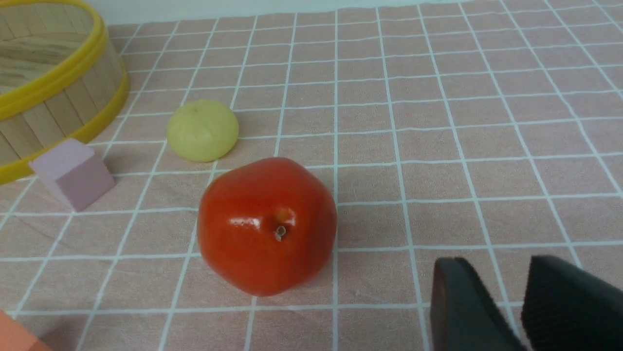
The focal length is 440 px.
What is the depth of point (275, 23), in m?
0.526
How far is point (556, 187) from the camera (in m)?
0.312
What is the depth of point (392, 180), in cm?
32.9
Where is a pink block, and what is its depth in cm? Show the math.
Location: (70, 168)
Edges: (49, 191), (96, 155)
Span in the image = sqrt((96 - 49)^2 + (191 - 155)^2) = 59 px
Actual span ≈ 4.1 cm
Depth = focal length * actual span / span in the image = 440 * 4.1 / 59 = 30.6 cm
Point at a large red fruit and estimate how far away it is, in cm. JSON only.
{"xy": [266, 224], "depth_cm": 21.7}
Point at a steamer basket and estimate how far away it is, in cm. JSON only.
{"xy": [64, 76], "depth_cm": 35.2}
